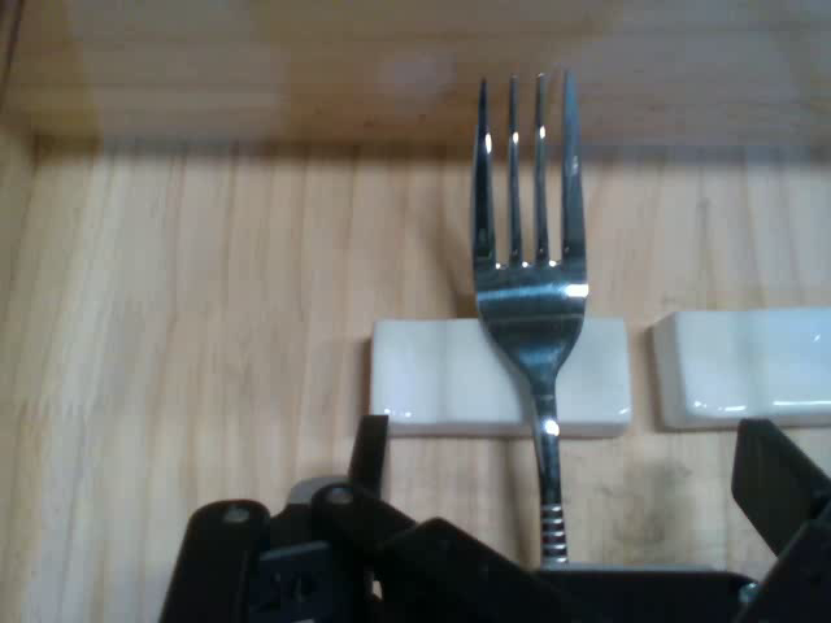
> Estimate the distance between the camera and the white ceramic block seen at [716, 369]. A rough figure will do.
9 inches
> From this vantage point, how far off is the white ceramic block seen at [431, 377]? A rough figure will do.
9 inches
